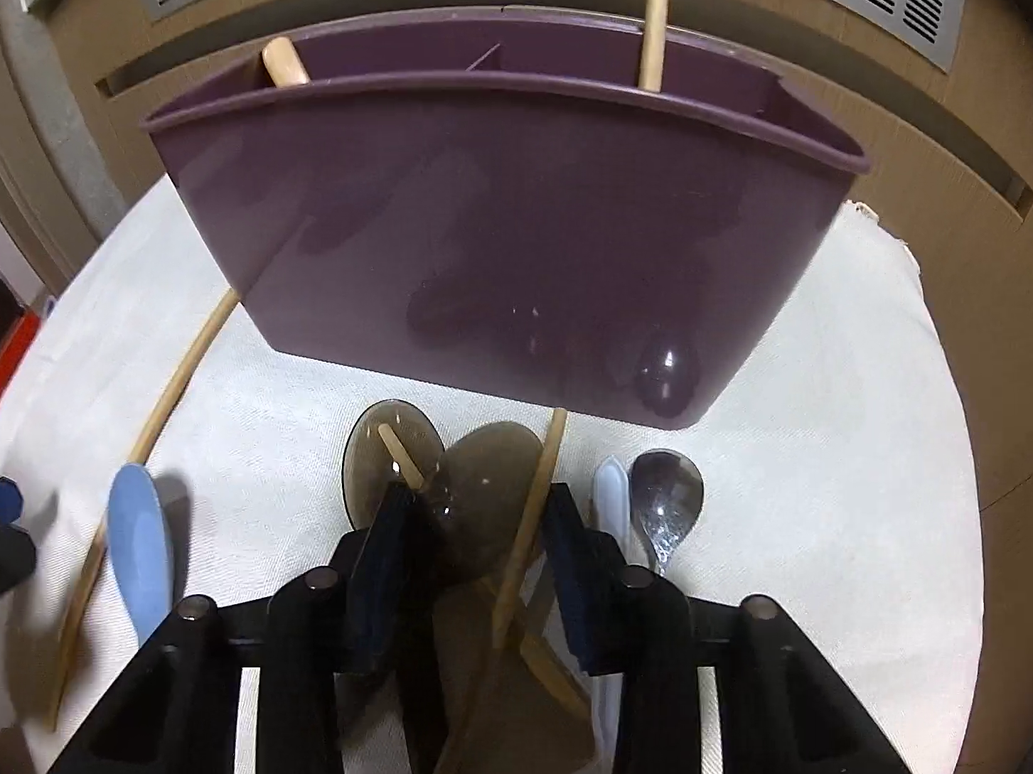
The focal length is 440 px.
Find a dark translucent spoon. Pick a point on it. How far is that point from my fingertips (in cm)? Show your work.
Where the fingertips would meet: at (480, 501), depth ≈ 12.9 cm
Dark translucent spoon: at (490, 467), depth ≈ 12.3 cm
Ahead = object depth - fingertip depth = 12.3 - 12.9 = -0.6 cm
Right of the fingertips ≈ 0.3 cm
Down from the fingertips ≈ -1.2 cm
Distance = √(ahead² + right² + down²) = √((-0.6)² + 0.3² + (-1.2)²) = 1.4 cm
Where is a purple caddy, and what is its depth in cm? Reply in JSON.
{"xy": [515, 232], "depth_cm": 8.9}
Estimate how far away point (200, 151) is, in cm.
8.5
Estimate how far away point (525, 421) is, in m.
0.144
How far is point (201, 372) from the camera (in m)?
0.162
